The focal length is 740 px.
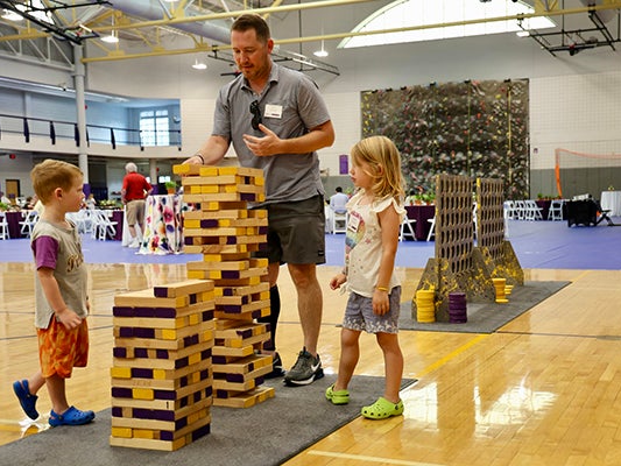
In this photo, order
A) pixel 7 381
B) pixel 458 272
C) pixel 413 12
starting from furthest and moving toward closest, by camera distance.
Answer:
1. pixel 413 12
2. pixel 458 272
3. pixel 7 381

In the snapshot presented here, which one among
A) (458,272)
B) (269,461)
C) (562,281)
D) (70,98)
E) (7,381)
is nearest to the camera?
(269,461)

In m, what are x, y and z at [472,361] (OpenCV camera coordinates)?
(0.87, 0.69, 3.99)

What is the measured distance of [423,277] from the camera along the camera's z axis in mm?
5572

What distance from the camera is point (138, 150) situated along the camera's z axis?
2916 cm

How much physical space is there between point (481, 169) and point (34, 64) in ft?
51.1

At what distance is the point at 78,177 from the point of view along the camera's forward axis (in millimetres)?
2936

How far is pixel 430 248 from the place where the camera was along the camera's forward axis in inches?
510

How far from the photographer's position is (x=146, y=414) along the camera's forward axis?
2656 millimetres

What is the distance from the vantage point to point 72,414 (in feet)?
9.63

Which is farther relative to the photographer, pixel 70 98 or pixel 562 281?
pixel 70 98

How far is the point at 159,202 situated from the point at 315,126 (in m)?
9.32

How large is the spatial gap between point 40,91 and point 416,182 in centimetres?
1404

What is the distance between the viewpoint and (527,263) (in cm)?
964

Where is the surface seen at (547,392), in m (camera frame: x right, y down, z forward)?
(1.06, 0.71, 3.33)

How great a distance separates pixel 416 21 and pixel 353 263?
22629 millimetres

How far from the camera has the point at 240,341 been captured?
10.3 ft

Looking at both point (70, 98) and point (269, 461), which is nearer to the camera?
point (269, 461)

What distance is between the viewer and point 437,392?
11.1 ft

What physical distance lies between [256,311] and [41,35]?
20.1m

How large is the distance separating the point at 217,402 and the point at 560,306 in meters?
3.60

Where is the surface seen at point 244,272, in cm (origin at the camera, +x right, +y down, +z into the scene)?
(-29, 17, 323)
